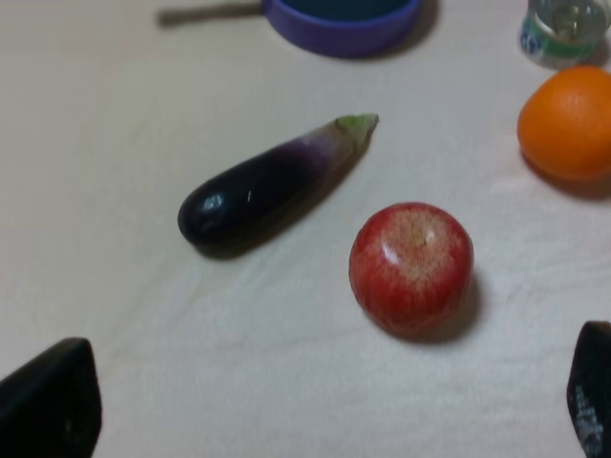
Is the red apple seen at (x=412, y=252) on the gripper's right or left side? right
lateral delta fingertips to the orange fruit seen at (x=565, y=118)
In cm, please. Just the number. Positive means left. -16.5
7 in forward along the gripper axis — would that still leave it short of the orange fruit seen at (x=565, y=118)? yes
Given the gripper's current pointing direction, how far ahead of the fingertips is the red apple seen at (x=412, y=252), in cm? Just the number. 19.5
